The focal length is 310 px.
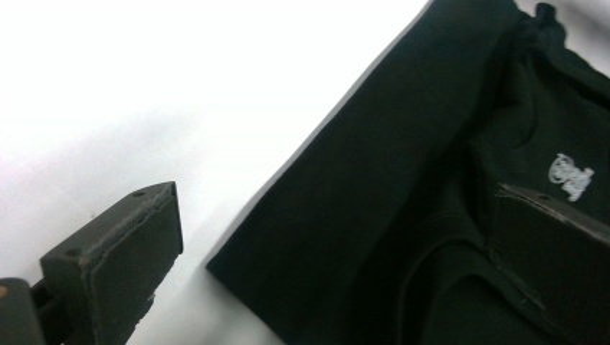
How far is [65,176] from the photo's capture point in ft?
0.43

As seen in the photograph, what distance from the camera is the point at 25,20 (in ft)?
0.50

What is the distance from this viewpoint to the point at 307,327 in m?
0.13

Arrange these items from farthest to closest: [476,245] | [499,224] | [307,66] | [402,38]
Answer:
[402,38] → [307,66] → [476,245] → [499,224]

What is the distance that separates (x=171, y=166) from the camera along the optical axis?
145 mm

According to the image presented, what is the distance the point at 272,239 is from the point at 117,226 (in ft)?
0.28

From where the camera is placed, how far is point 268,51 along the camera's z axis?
19.1cm

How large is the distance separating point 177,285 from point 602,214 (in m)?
0.26

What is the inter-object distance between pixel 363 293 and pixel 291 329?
3.6 cm

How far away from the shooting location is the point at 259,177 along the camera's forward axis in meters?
0.15

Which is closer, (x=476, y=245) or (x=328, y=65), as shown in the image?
(x=476, y=245)

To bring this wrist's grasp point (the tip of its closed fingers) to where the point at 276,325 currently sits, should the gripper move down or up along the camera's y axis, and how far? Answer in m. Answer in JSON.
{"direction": "down", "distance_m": 0.056}

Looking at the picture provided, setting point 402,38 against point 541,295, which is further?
point 402,38

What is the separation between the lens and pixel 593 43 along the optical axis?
12.75 inches

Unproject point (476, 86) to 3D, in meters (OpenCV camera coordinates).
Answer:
(0.127, -0.063, 0.229)

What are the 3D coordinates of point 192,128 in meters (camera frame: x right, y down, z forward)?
(-0.056, -0.022, 0.155)

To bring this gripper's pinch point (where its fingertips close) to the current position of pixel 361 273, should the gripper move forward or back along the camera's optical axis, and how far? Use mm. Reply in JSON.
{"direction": "forward", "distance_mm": 34}

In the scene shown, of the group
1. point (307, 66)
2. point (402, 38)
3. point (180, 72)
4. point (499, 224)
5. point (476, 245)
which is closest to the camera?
point (499, 224)

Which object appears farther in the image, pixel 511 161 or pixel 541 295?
pixel 511 161

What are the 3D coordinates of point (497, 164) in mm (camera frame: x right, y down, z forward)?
(109, -5, 176)

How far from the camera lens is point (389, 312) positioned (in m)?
0.14

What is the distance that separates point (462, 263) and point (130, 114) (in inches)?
6.70

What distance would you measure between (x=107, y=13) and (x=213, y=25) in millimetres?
56

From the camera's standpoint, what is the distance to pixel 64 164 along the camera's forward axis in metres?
0.13

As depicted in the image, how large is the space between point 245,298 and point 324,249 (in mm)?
42

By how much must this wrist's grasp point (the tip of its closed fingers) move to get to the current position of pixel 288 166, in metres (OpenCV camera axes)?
(-0.018, -0.011, 0.049)

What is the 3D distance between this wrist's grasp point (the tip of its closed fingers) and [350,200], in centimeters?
5.1
